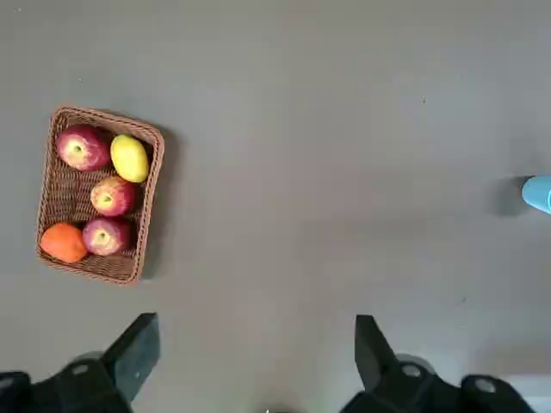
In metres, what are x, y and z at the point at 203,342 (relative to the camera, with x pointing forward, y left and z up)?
(0.701, 0.154, -0.277)

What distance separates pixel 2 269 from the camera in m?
0.679

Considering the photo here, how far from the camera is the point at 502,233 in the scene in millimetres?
641

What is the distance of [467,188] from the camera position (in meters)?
0.626

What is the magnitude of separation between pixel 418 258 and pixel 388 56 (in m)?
0.382

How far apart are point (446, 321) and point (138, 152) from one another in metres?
0.680

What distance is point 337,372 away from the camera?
707 mm

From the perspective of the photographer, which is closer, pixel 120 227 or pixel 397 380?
pixel 397 380

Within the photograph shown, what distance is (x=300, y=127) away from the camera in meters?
0.612

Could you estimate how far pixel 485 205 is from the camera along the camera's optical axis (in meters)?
0.631

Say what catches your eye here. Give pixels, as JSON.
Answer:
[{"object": "cup", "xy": [540, 194]}]

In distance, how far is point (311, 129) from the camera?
61.2 centimetres

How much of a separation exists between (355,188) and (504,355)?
47.8 centimetres

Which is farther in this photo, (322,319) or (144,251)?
(322,319)

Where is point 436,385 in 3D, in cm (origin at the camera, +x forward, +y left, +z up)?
(9.2, -4.4, -4.8)

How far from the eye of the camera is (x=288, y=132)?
61.4cm

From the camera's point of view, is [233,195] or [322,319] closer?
[233,195]

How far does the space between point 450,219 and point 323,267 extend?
0.261 m
